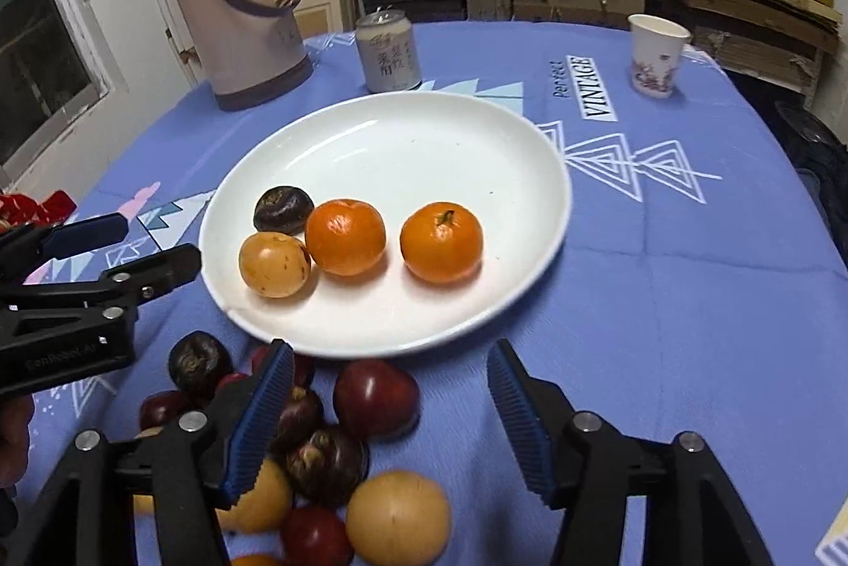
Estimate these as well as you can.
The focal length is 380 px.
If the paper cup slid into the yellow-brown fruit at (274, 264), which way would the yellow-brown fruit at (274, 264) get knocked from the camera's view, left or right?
left
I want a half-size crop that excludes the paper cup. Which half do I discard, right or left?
right
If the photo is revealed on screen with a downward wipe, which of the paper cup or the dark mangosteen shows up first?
the paper cup
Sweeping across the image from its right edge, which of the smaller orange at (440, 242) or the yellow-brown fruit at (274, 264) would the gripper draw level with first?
the smaller orange
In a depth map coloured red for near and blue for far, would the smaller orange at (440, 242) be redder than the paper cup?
yes
